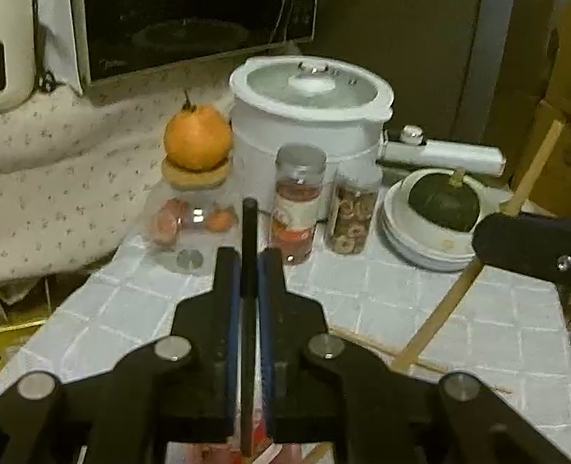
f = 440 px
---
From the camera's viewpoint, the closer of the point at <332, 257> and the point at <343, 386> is the point at <343, 386>.
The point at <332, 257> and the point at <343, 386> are 51.7 cm apart.
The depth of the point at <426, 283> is 55.8 cm.
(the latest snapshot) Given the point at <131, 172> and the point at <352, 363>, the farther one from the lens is the point at <131, 172>.
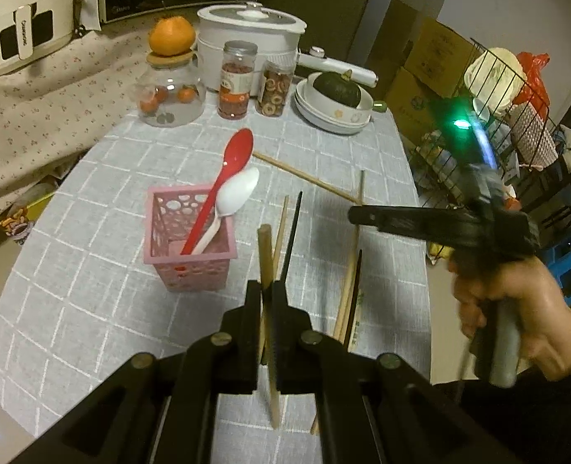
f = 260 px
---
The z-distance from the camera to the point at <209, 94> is 47.5 cm.
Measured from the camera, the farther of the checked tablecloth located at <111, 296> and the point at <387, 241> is the point at <387, 241>.
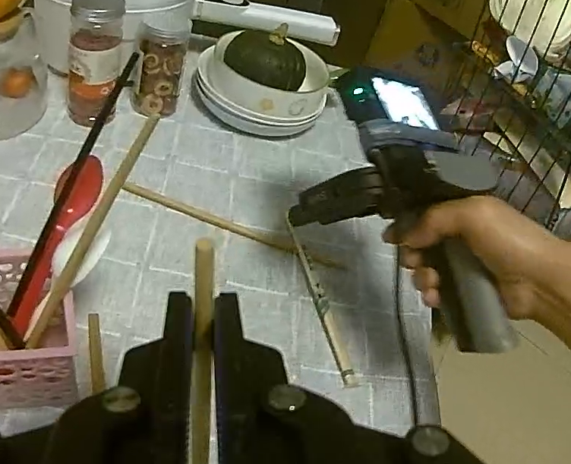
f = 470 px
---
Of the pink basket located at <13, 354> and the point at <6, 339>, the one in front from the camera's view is the pink basket located at <13, 354>.
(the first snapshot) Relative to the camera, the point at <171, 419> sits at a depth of 6.9 cm.
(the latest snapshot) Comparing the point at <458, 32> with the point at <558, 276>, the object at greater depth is the point at <458, 32>.
